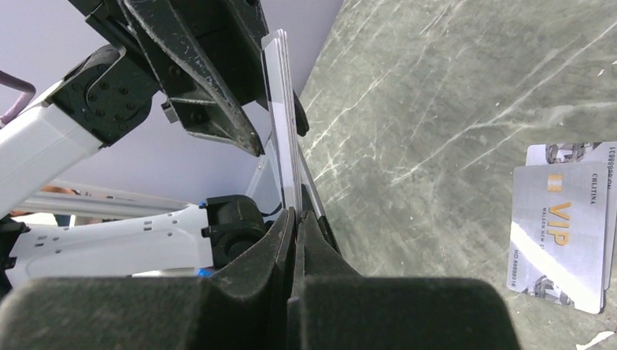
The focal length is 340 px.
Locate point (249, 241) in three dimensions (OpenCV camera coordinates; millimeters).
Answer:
(-70, 79, 407)

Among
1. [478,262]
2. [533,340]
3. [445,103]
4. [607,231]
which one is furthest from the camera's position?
[445,103]

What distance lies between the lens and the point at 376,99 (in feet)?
1.343

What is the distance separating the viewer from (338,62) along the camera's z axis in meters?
0.508

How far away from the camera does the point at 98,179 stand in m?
0.691

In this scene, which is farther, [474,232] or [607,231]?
[474,232]

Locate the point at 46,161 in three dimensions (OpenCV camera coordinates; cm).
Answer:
(-22.6, -1.1, 29.3)

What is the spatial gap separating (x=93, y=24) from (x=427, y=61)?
0.294 metres

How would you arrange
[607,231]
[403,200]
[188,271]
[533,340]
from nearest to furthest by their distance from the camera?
1. [607,231]
2. [533,340]
3. [403,200]
4. [188,271]

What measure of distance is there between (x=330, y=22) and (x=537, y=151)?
426 mm

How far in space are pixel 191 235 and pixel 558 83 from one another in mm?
365

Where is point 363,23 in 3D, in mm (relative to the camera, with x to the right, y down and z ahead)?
(75, -207, 464)

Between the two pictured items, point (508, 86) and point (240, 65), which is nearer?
point (240, 65)

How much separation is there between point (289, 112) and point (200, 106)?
9.3cm

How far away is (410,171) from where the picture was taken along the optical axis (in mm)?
341

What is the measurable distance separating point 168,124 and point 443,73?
0.504 metres

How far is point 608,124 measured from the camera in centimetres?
19.9

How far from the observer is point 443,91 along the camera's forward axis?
1.042ft

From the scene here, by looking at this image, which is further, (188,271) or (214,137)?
(188,271)

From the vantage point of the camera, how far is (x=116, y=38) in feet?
0.847

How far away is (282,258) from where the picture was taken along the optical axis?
0.298 feet

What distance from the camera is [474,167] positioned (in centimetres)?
27.6

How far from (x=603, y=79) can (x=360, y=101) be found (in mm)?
265
